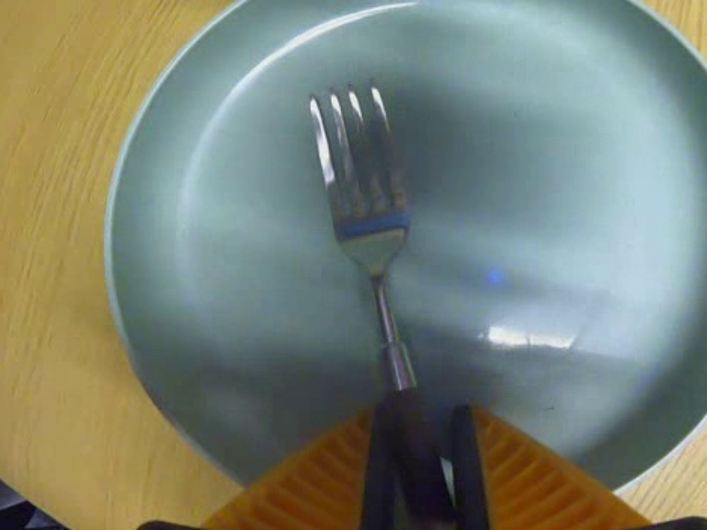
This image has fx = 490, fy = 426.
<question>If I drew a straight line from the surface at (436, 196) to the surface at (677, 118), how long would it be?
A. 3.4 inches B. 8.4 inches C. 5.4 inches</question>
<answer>A</answer>
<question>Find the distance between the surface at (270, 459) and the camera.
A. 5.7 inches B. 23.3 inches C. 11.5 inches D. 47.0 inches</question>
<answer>A</answer>
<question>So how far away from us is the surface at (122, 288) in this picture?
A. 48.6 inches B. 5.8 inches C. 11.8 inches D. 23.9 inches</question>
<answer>B</answer>
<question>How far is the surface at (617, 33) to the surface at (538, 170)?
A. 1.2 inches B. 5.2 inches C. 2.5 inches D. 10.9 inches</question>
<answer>C</answer>
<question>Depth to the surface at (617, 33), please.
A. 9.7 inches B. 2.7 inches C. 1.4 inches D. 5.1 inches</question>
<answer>D</answer>
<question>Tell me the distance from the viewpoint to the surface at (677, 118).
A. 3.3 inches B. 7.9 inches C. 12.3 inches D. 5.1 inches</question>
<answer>D</answer>
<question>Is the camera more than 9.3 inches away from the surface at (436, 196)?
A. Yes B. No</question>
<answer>B</answer>
